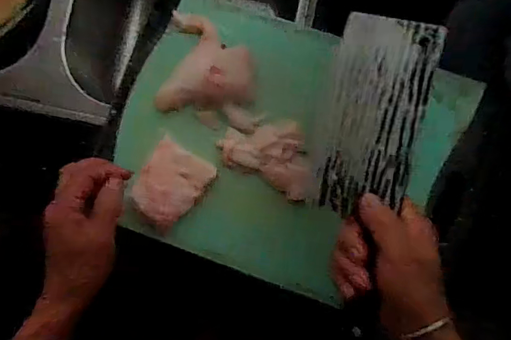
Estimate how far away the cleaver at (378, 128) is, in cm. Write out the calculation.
Endpoints: (396, 18), (346, 217)
Physical size ≈ 18.4 cm
Size in the image = √((396 - 346)² + (217 - 18)²) = 205 px
Focal length ≈ 400 px
Distance from the camera = focal length × physical size / size in the image = 400 × 18.4 / 205 = 35.9 cm
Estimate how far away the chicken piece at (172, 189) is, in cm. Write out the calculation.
Endpoints: (195, 154), (147, 223)
Physical size ≈ 9.6 cm
Size in the image = √((195 - 147)² + (223 - 154)²) = 84 px
Distance from the camera = focal length × physical size / size in the image = 400 × 9.6 / 84 = 45.7 cm
